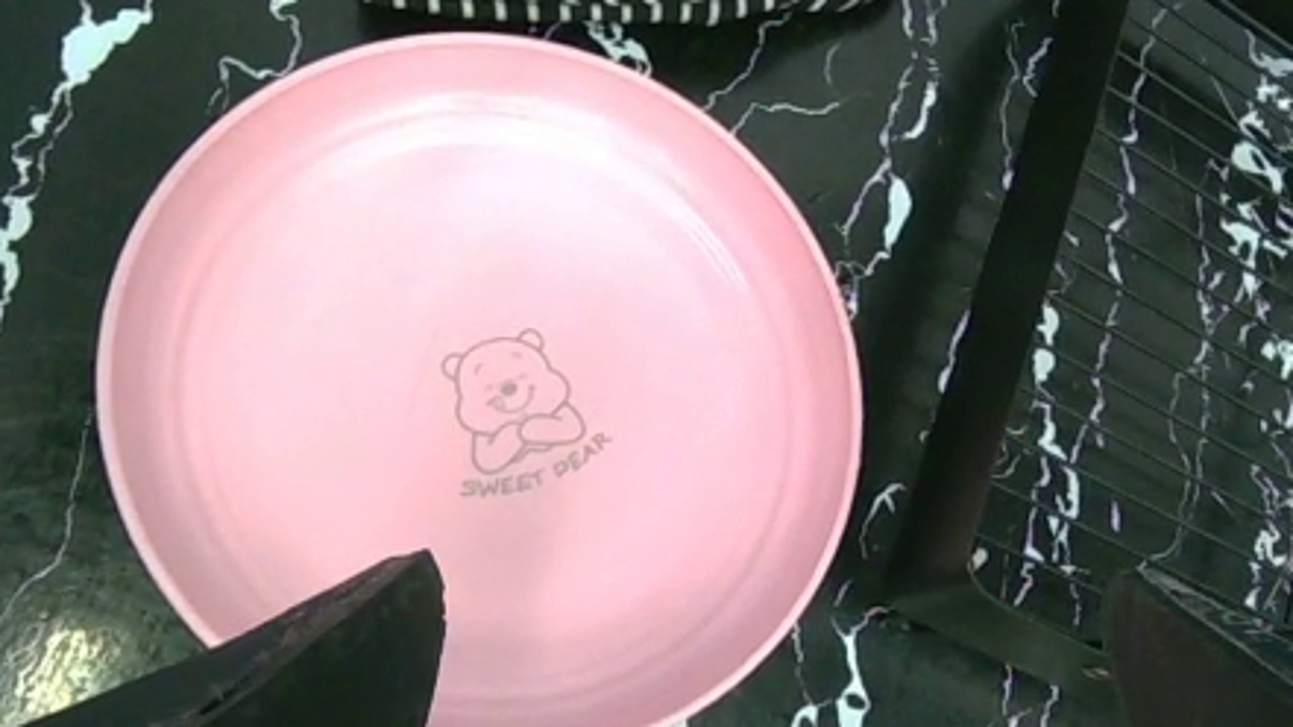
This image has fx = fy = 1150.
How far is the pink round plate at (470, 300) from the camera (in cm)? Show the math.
Actual size ≈ 19.6 cm
Edges: (148, 211), (823, 571)
Size in pixels = √((823 − 148)² + (571 − 211)²) = 765 px
Distance = focal length × actual size / size in pixels = 1150 × 19.6 / 765 = 29.5 cm
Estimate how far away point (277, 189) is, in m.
0.30
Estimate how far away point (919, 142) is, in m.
0.41
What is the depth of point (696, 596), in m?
0.33
